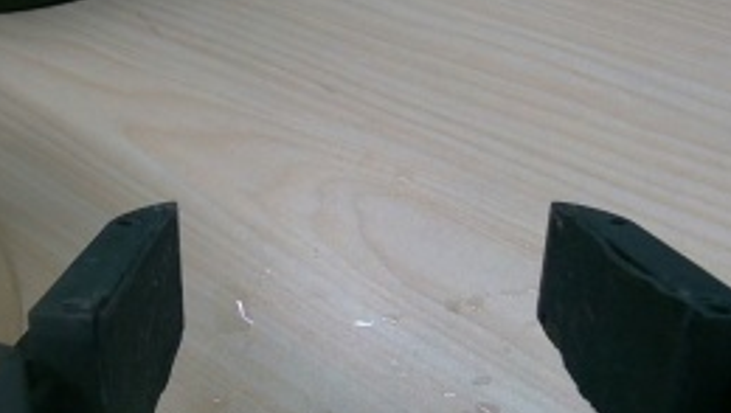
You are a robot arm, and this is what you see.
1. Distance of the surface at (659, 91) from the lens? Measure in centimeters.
24.4cm
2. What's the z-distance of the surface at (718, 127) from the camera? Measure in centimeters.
23.2cm
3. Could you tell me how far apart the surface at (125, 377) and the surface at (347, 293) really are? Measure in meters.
0.107m
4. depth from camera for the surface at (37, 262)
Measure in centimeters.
17.5cm
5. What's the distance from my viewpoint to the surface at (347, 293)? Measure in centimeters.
17.6cm
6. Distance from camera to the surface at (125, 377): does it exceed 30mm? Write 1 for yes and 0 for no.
1
